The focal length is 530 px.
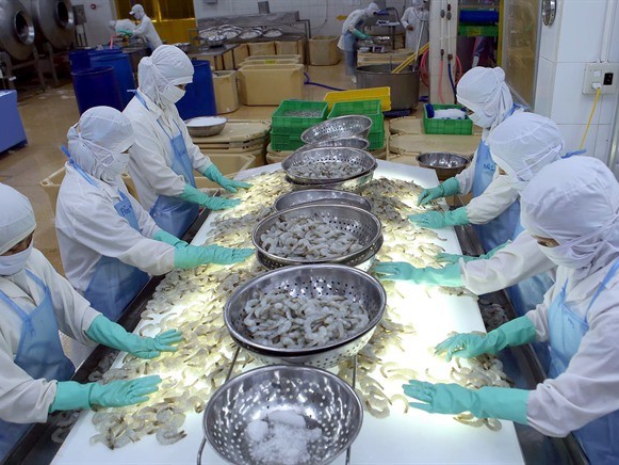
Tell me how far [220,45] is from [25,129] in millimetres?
3879

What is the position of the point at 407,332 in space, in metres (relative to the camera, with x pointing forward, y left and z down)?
(2.10, -0.39, 0.39)

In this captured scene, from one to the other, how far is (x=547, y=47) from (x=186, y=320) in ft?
10.0

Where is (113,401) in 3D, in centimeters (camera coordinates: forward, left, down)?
(180, 67, 58)

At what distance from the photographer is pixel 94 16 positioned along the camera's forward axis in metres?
13.8

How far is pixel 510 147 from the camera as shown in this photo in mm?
2409

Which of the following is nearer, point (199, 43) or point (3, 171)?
point (3, 171)

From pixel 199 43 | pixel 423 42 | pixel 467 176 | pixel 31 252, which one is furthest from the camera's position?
pixel 199 43

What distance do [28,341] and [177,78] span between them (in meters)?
2.27

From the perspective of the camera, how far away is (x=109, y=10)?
13.6 m

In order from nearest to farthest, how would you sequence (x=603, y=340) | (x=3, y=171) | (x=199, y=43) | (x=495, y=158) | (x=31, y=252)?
(x=603, y=340), (x=31, y=252), (x=495, y=158), (x=3, y=171), (x=199, y=43)

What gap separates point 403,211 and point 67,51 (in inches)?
494

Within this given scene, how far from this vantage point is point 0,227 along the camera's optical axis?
174 cm

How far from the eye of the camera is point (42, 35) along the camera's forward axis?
11.6 metres

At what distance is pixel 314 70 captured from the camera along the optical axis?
12.3 meters

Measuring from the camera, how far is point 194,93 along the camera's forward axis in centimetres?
710

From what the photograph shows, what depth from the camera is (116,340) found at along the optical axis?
6.98 ft

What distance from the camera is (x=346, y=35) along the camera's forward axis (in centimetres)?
1033

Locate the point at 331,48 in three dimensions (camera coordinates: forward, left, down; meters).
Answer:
(12.45, -0.52, -4.32)

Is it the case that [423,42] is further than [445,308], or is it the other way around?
[423,42]

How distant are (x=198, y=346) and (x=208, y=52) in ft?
28.0

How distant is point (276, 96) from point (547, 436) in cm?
748

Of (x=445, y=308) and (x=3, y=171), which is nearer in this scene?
(x=445, y=308)
